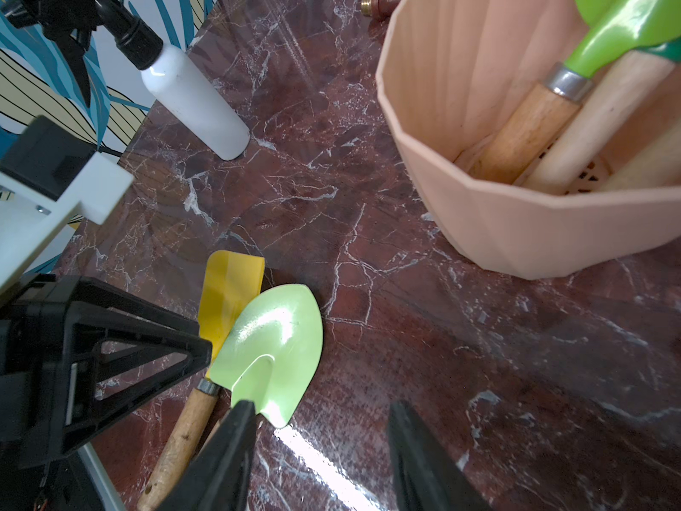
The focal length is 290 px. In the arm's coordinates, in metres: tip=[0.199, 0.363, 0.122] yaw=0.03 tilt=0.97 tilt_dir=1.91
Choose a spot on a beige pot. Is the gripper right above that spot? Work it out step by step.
Beige pot: pixel (467, 54)
Spot straight below the gripper: (391, 407)
Error right in the picture ≈ 0.077 m
Error up in the picture ≈ 0.172 m
Picture right, in the arm's axes = (cos(yaw), sin(yaw)) = (cos(0.03), sin(0.03)) = (1.000, 0.030)
Picture up, in the arm's axes = (-sin(yaw), cos(yaw)) = (-0.030, 1.000)
Move = error right × picture right + error up × picture up = 0.077 × (1.000, 0.030) + 0.172 × (-0.030, 1.000) = (0.072, 0.174) m
Target = tip + move = (0.199, 0.363) + (0.072, 0.174) = (0.271, 0.537) m
Length of the move = √(0.072² + 0.174²) = 0.188 m
Lined up (within 0.02 m)? 0.188 ≥ 0.02, so no
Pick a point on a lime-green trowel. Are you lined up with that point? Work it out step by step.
Lime-green trowel: pixel (266, 363)
Spot straight below the gripper: (391, 407)
Error right in the picture ≈ -0.093 m
Error up in the picture ≈ 0.028 m
Picture right, in the arm's axes = (cos(yaw), sin(yaw)) = (cos(0.03), sin(0.03)) = (1.000, 0.030)
Picture up, in the arm's axes = (-sin(yaw), cos(yaw)) = (-0.030, 1.000)
Move = error right × picture right + error up × picture up = -0.093 × (1.000, 0.030) + 0.028 × (-0.030, 1.000) = (-0.094, 0.025) m
Target = tip + move = (0.199, 0.363) + (-0.094, 0.025) = (0.105, 0.388) m
Length of the move = √((-0.094)² + 0.025²) = 0.097 m
Lined up (within 0.02 m)? 0.097 ≥ 0.02, so no
